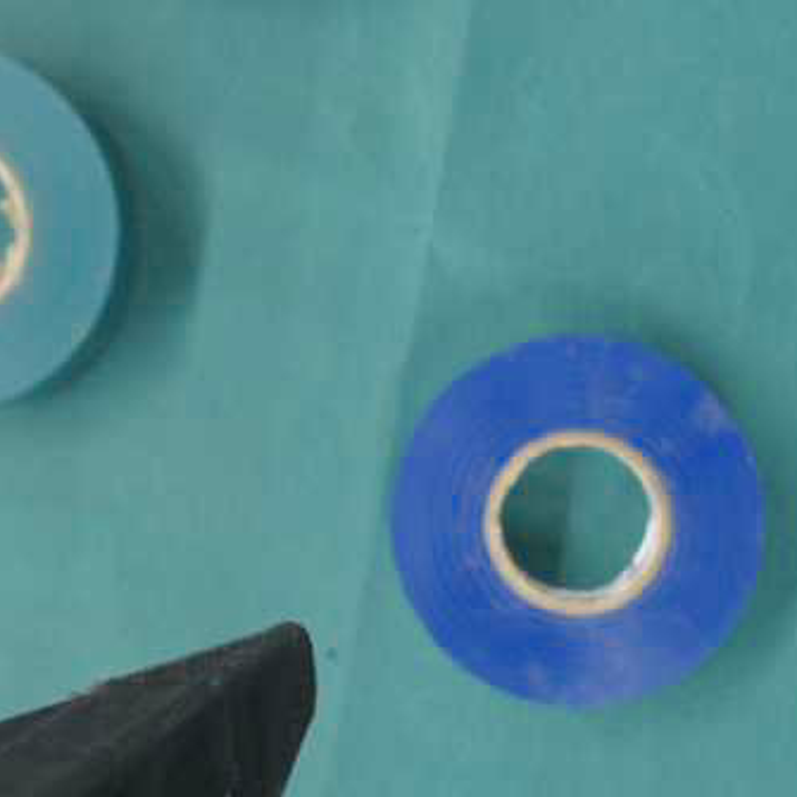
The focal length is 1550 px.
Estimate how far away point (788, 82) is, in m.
0.304
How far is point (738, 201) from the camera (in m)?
0.307
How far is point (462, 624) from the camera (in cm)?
30.2
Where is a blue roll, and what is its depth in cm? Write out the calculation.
Location: (576, 517)
Endpoints: (393, 522), (762, 522)
Apparent size = 762 - 393 = 369 px
True size ≈ 7.1 cm
Distance from the camera = focal length × true size / apparent size = 1550 × 7.1 / 369 = 29.8 cm
